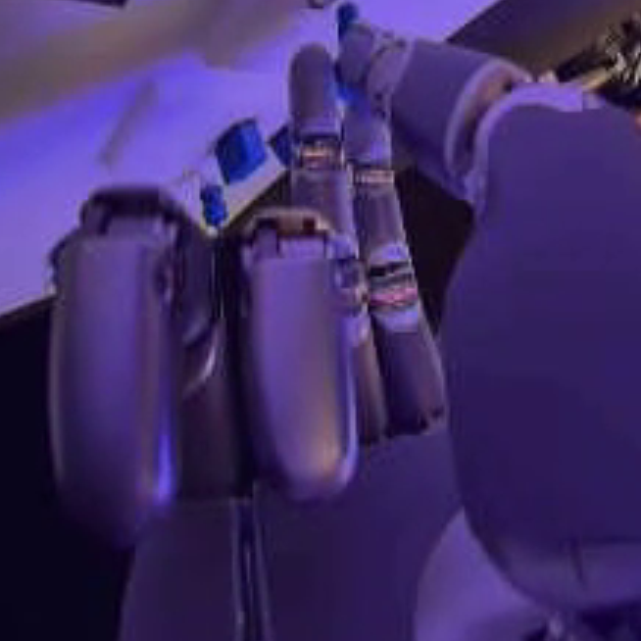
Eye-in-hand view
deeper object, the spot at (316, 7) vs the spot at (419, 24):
The spot at (419, 24)
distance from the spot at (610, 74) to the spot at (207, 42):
158.3 centimetres
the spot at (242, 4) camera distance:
11.0 centimetres
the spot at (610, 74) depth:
106.6 centimetres
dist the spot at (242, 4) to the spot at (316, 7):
3.0 centimetres
